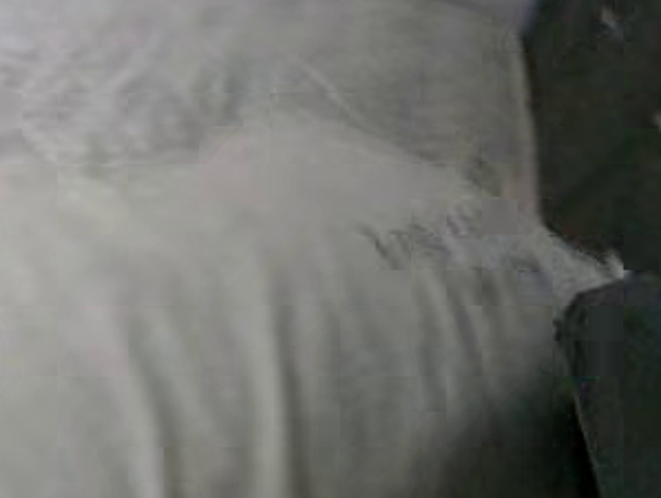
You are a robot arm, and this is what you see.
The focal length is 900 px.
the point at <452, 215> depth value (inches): 22.4
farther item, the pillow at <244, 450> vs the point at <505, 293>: point at <505, 293>
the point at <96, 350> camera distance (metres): 0.375
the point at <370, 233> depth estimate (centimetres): 50.8
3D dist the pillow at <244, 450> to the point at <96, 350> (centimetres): 7.5
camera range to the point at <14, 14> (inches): 37.8
